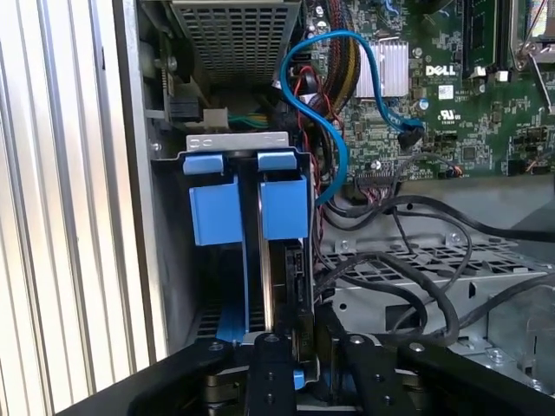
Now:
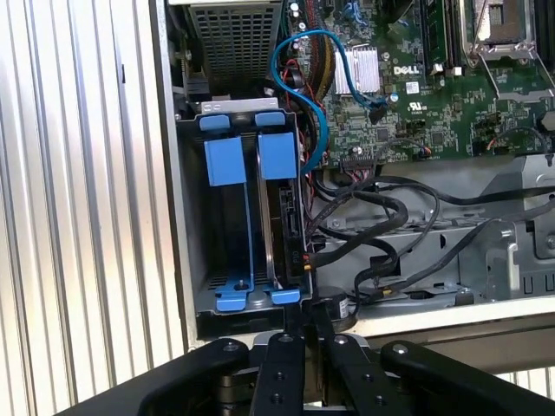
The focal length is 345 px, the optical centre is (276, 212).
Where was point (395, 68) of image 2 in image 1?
[428, 68]
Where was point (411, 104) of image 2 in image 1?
[442, 112]
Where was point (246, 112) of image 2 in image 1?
[246, 149]
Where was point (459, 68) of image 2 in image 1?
[505, 73]
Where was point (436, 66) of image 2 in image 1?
[478, 69]
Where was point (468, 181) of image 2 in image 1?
[498, 202]
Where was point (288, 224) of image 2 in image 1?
[294, 291]
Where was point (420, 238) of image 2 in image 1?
[446, 287]
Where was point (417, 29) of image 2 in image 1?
[458, 20]
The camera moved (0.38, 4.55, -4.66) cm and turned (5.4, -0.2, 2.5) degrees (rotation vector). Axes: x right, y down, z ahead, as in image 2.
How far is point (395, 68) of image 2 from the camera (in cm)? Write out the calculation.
Same point in image 1: (428, 68)
Lens distortion: small
Without the rotation = (428, 68) rotated by (-5.4, 0.2, -2.5) degrees = (419, 98)
Disparity in y = 98 − 68 = 30 px
Pixels from centre = 98 − 212 = -114 px
Depth = (focal length × move down − pixels from centre × move ahead) / disparity = (345 × 4.55 − (-114) × (-4.66)) / 30 = (1569.75 − 531.24) / 30 = 1038.51 / 30 = 34.6 cm
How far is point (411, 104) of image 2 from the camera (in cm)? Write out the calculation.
Same point in image 1: (442, 112)
Lens distortion: small
Without the rotation = (442, 112) rotated by (-5.4, 0.2, -2.5) degrees = (436, 139)
Disparity in y = 139 − 104 = 35 px
Pixels from centre = 139 − 212 = -73 px
Depth = (focal length × move down − pixels from centre × move ahead) / disparity = (345 × 4.55 − (-73) × (-4.66)) / 35 = (1569.75 − 340.18) / 35 = 1229.57 / 35 = 35.1 cm
